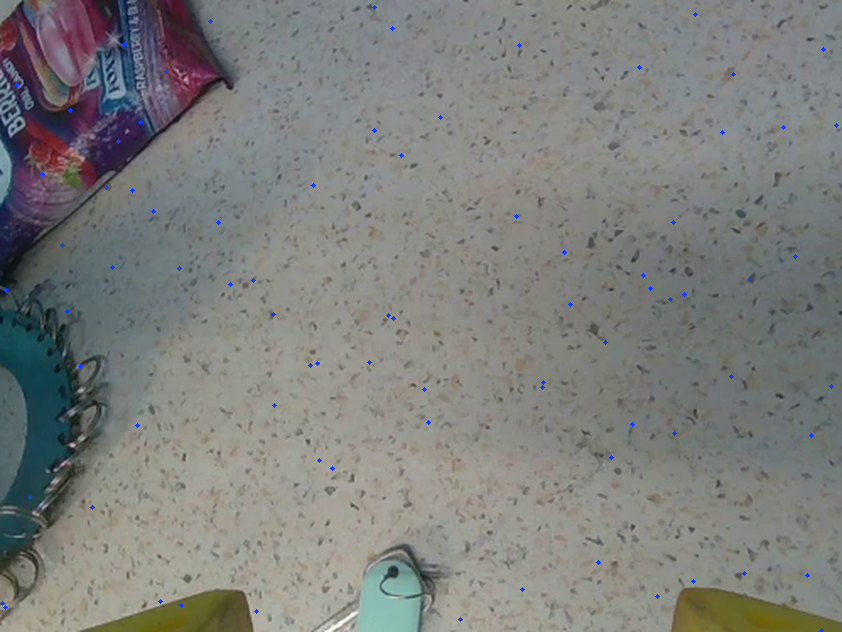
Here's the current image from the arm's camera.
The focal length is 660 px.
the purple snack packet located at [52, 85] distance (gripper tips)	35 cm.
